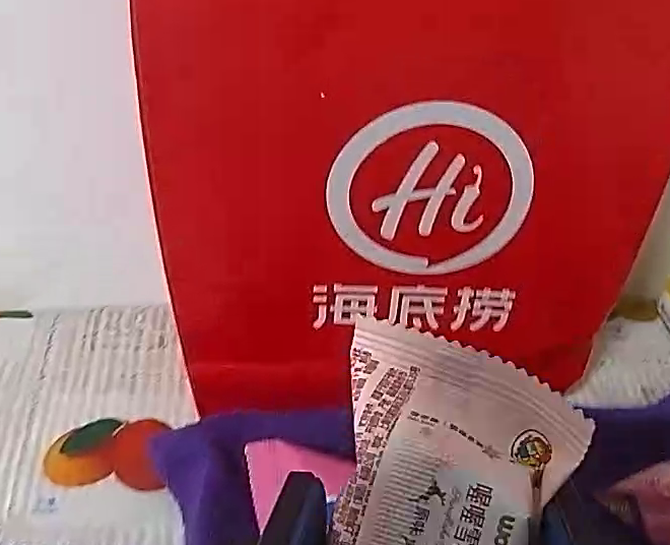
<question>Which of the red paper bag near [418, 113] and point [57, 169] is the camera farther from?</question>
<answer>Point [57, 169].</answer>
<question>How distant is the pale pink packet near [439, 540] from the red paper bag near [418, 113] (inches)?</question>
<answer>~6.3 inches.</answer>
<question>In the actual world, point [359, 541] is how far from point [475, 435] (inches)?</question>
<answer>~1.1 inches.</answer>
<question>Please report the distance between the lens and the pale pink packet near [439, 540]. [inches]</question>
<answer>~4.0 inches.</answer>
